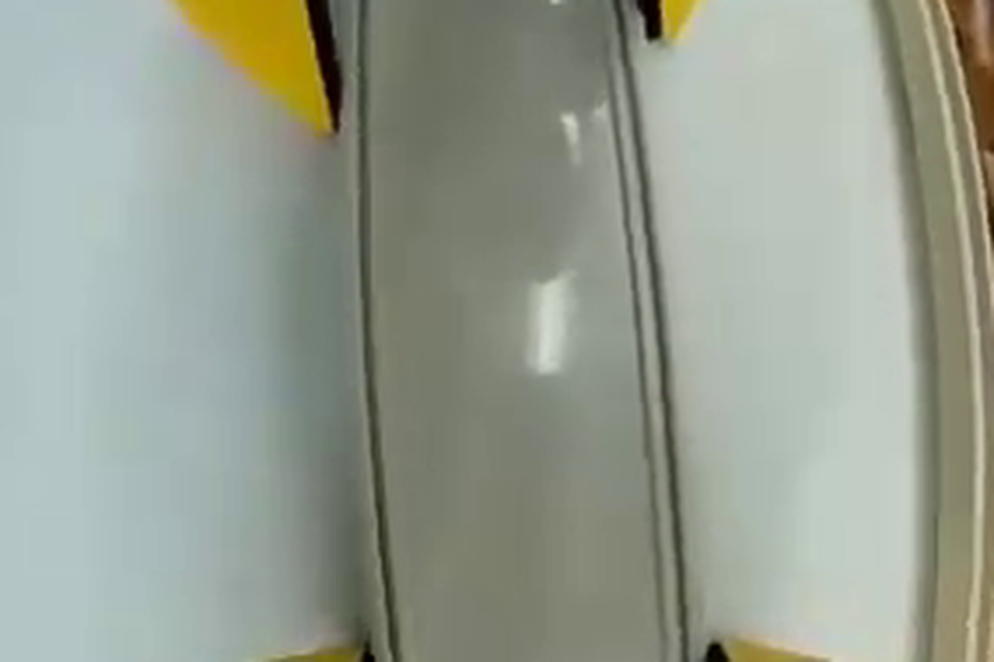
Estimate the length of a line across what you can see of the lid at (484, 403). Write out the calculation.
True size: about 5.0 cm
Edge pixels: (368, 413), (671, 387)
Size in pixels = sqrt((671 - 368)^2 + (413 - 387)^2) = 304 px
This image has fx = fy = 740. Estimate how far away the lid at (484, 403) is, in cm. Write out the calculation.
Distance from the camera = focal length * true size / size in pixels = 740 * 5.0 / 304 = 12.2 cm
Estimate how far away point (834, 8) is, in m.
0.139
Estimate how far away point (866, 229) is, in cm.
13.1
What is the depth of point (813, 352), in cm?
12.8
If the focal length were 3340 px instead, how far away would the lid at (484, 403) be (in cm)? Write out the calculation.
Distance from the camera = focal length * true size / size in pixels = 3340 * 5.0 / 304 = 54.9 cm
